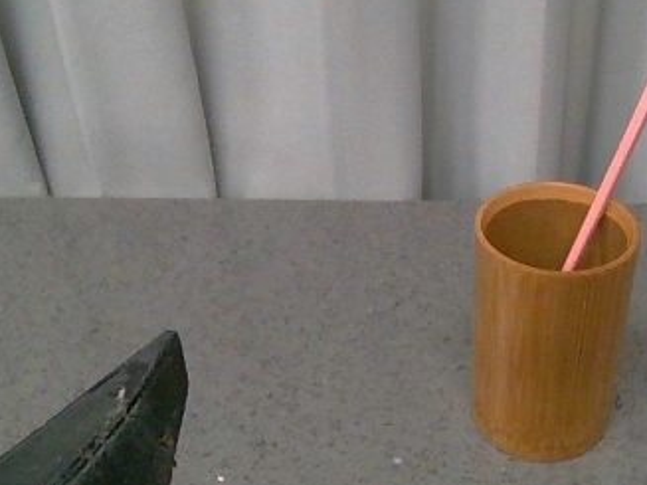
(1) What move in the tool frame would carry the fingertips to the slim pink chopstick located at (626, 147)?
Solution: 9.3 cm right, then 12.2 cm down, then 28.5 cm forward
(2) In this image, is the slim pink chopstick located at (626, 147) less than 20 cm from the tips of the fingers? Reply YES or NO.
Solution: NO
